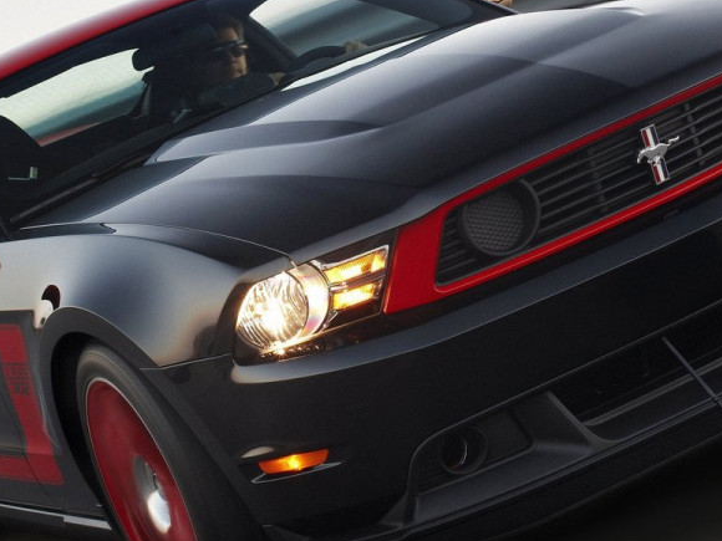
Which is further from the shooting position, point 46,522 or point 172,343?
point 46,522

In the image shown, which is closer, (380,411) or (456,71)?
(380,411)

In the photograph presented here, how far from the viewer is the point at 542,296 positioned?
11.7 ft

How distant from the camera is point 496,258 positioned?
3.63m

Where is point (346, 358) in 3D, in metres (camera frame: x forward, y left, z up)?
(3.57, 0.03, -0.16)

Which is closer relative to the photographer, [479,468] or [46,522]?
[479,468]

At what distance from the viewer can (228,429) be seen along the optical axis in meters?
3.70

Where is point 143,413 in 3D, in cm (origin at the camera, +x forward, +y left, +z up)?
(391, 43, -28)

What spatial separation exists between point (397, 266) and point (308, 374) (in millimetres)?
254

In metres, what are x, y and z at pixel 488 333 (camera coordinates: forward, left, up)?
(3.54, -0.23, -0.11)

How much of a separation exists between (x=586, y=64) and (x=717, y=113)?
0.29 metres

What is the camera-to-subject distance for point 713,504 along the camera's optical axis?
3832mm

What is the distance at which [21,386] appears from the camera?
4.51 m

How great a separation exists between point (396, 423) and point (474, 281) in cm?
30

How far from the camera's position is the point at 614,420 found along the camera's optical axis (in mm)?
3665

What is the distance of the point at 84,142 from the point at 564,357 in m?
1.77

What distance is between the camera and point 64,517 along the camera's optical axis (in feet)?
15.4

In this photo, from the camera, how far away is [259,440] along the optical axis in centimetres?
365

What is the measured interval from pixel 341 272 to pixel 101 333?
24.7 inches

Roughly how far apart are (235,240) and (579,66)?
2.67ft

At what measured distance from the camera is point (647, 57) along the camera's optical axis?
397 cm
